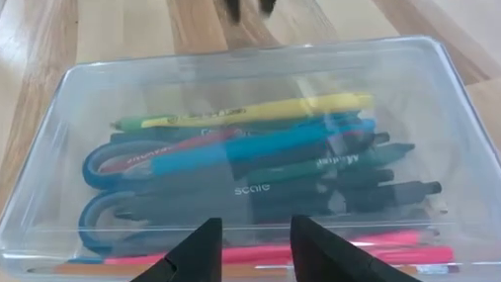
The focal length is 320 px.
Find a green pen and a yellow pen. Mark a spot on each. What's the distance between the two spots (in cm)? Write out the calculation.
Green pen: at (378, 156), depth ≈ 18.0 cm
Yellow pen: at (343, 102), depth ≈ 20.2 cm
Difference across the image ≈ 3.7 cm
Depth difference = 20.2 - 18.0 = 2.2 cm
Straight-line distance = √(difference across the image² + depth difference²) = √(3.7² + 2.2²) = 4.3 cm
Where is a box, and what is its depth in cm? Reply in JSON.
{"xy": [330, 133], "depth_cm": 18.9}
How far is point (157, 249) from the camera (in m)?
0.168
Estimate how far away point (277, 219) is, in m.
0.170
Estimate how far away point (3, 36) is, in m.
0.298
